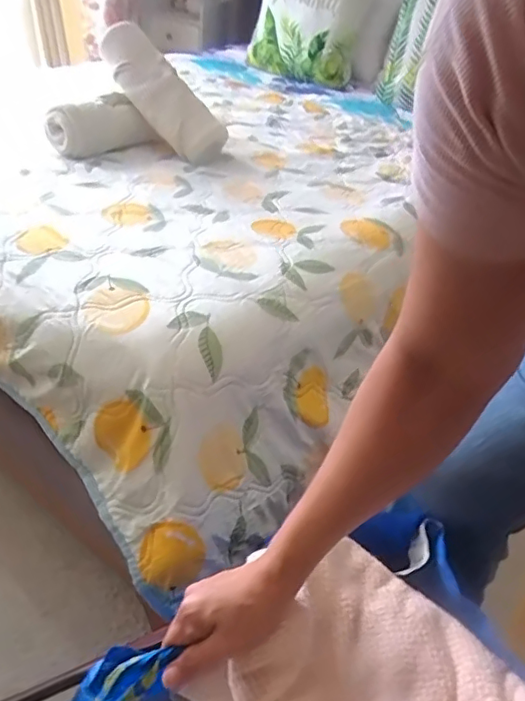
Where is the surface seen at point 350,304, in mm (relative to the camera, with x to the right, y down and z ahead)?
(133, -69, 851)

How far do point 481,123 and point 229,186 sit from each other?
2.961ft

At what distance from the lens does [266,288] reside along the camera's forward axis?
31.17 inches

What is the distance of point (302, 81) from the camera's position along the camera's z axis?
1744 millimetres

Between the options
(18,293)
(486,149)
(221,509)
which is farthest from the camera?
(18,293)

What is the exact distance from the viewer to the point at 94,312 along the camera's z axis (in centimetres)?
71.3

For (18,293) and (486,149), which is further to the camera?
(18,293)

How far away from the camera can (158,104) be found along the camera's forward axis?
3.761 feet

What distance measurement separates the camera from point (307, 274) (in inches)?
32.84

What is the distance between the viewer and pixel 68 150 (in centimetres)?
111.5

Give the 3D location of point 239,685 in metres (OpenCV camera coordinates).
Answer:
(-0.019, 0.277, 0.453)

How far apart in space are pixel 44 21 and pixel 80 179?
0.836 metres

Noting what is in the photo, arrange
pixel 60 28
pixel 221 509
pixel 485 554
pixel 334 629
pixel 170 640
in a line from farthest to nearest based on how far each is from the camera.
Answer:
pixel 60 28 > pixel 221 509 > pixel 485 554 > pixel 334 629 > pixel 170 640

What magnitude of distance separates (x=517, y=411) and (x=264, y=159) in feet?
2.857

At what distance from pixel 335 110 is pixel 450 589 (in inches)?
52.56

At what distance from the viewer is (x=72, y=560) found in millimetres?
961

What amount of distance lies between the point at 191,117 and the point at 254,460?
0.748m

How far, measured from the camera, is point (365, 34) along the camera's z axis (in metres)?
1.726

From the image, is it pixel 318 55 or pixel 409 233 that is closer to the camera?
pixel 409 233

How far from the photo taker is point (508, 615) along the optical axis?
100.1 cm

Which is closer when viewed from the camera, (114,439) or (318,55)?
(114,439)

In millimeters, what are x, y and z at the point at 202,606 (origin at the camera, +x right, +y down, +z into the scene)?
(-45, 194, 416)

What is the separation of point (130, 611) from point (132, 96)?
96.5 centimetres
